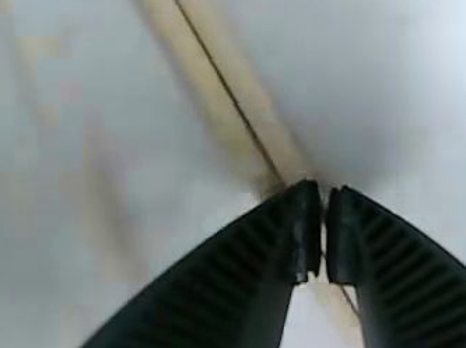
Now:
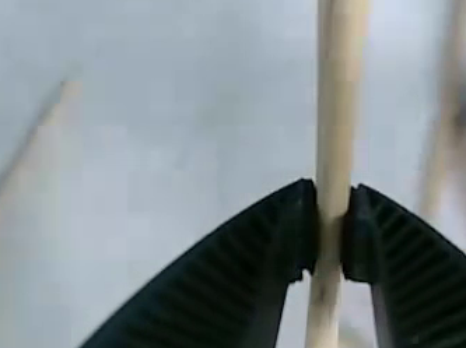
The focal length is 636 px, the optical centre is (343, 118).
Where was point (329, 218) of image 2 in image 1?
moved
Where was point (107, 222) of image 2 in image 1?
out of view
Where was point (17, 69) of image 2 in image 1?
out of view
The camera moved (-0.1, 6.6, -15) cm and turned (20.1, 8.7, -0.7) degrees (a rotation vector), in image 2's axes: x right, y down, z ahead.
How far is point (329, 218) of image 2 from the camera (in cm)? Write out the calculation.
Match in image 1: it moved, so can't triangulate
Depth ≈ 13.6 cm
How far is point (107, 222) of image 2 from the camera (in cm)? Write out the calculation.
Match in image 1: out of view, so can't triangulate
Depth ≈ 24.5 cm
